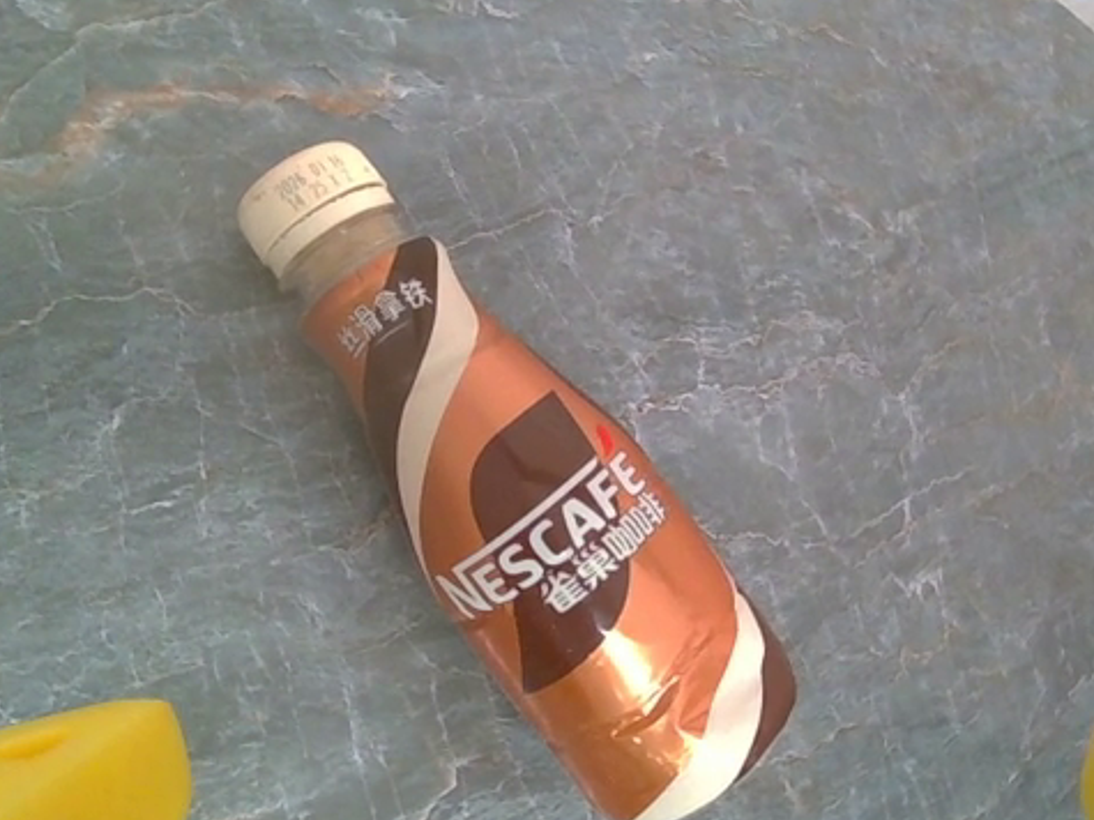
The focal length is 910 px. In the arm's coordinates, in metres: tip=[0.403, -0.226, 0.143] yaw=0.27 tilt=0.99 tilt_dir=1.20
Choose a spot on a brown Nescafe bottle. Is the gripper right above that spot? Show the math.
Brown Nescafe bottle: pixel (574, 570)
Going straight down, the gripper lands at: (226, 710)
Error right in the image ~ 0.048 m
Error up in the image ~ 0.027 m
Image right, in the arm's axes = (cos(yaw), sin(yaw)) = (cos(0.27), sin(0.27)) = (0.964, 0.267)
Image up, in the arm's axes = (-sin(yaw), cos(yaw)) = (-0.267, 0.964)
Move = error right * image right + error up * image up = 0.048 * (0.964, 0.267) + 0.027 * (-0.267, 0.964) = (0.039, 0.039) m
Goal = tip + move = (0.403, -0.226) + (0.039, 0.039) = (0.442, -0.187) m
Length of the move = sqrt(0.039**2 + 0.039**2) = 0.055 m
Lined up (within 0.02 m)? 0.055 >= 0.02, so no
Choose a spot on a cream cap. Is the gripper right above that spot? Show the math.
Cream cap: pixel (328, 183)
Going straight down, the gripper lands at: (226, 710)
Error right in the image ~ -0.002 m
Error up in the image ~ 0.108 m
Image right, in the arm's axes = (cos(yaw), sin(yaw)) = (cos(0.27), sin(0.27)) = (0.964, 0.267)
Image up, in the arm's axes = (-sin(yaw), cos(yaw)) = (-0.267, 0.964)
Move = error right * image right + error up * image up = -0.002 * (0.964, 0.267) + 0.108 * (-0.267, 0.964) = (-0.031, 0.104) m
Goal = tip + move = (0.403, -0.226) + (-0.031, 0.104) = (0.372, -0.122) m
Length of the move = sqrt((-0.031)**2 + 0.104**2) = 0.109 m
Lined up (within 0.02 m)? 0.109 >= 0.02, so no
